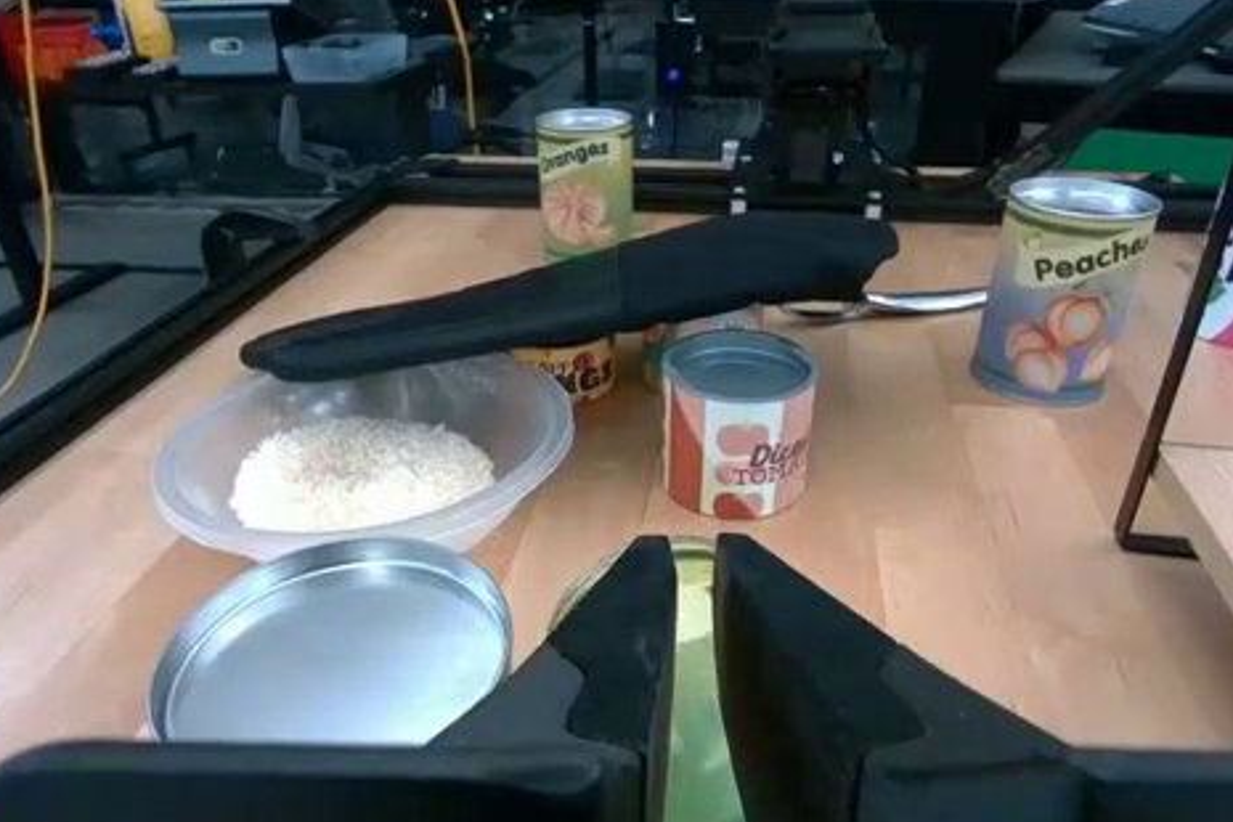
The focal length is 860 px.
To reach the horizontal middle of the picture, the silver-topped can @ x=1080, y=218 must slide left.
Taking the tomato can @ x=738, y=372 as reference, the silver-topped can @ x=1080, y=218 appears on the right side in the photo.
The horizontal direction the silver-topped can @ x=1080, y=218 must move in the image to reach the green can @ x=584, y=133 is left.
